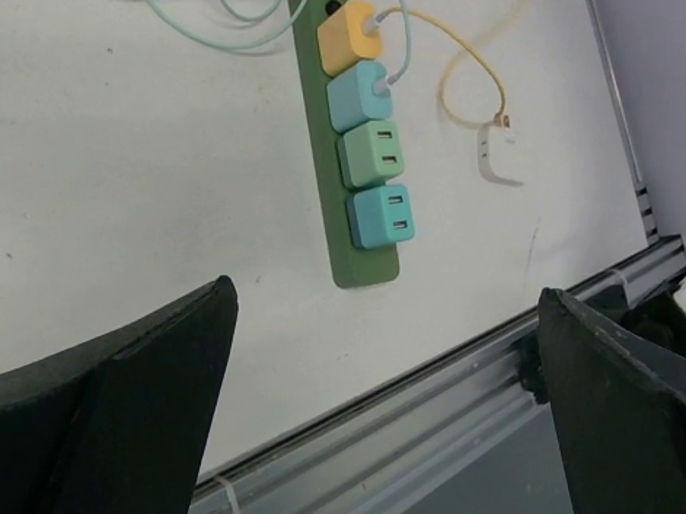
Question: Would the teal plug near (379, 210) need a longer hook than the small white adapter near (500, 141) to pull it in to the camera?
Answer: No

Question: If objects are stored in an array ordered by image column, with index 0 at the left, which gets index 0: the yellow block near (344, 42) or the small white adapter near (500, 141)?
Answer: The yellow block

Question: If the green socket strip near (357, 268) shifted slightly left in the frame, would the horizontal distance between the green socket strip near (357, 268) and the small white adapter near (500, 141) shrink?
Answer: No

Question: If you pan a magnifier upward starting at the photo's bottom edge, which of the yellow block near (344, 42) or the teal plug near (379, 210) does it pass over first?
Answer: The teal plug

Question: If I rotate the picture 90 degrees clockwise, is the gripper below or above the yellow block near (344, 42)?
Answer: Below

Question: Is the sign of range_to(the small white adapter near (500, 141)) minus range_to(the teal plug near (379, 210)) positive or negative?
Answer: Positive

